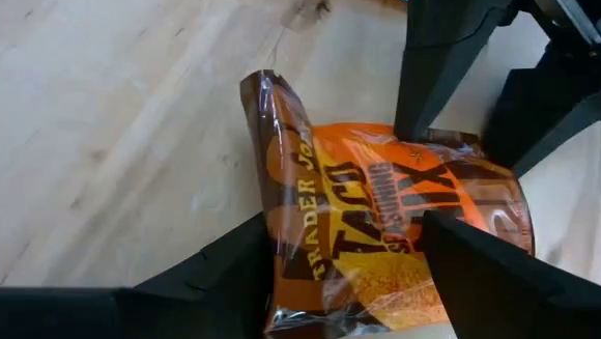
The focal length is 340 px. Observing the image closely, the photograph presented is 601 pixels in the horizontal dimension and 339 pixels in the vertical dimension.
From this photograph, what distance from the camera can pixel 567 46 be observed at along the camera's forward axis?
143mm

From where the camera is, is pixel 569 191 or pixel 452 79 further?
pixel 569 191

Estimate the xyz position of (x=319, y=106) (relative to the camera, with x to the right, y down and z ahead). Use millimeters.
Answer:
(8, -27, 145)

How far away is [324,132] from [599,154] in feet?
0.629

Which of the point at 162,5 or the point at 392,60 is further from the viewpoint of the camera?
the point at 392,60

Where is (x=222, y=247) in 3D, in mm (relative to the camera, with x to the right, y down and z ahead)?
(-18, 17, 76)

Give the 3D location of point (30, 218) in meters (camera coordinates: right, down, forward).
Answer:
(-0.079, 0.014, 0.099)

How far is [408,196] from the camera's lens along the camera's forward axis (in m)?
0.109

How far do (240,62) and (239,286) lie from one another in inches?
3.86

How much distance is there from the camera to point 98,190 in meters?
0.107

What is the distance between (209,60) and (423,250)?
4.18 inches

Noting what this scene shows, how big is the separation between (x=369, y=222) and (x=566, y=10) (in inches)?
4.68

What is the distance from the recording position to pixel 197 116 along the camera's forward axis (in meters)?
0.126

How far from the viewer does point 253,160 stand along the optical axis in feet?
0.418

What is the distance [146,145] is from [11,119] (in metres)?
0.039

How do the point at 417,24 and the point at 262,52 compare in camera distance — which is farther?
the point at 262,52

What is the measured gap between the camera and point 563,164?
18.6 centimetres

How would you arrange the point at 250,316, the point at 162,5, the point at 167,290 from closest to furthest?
1. the point at 167,290
2. the point at 250,316
3. the point at 162,5

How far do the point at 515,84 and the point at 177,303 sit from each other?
172 millimetres

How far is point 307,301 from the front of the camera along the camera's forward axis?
0.282 ft

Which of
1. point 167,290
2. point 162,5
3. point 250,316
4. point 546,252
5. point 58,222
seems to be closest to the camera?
point 167,290

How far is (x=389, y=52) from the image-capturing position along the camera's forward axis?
16.9cm

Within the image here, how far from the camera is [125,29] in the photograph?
0.421 ft
